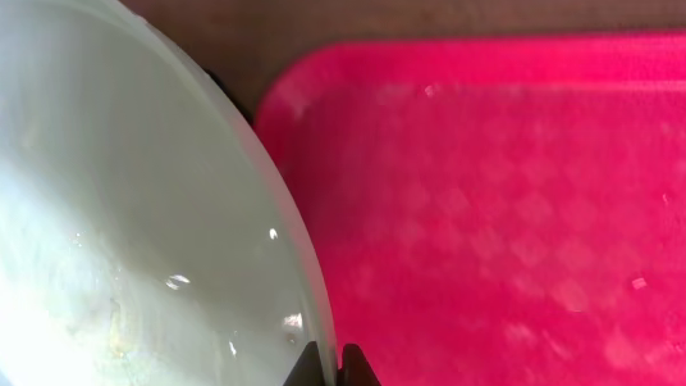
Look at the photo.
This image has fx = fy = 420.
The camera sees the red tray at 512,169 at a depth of 0.19 m.
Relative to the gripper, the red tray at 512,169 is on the right.
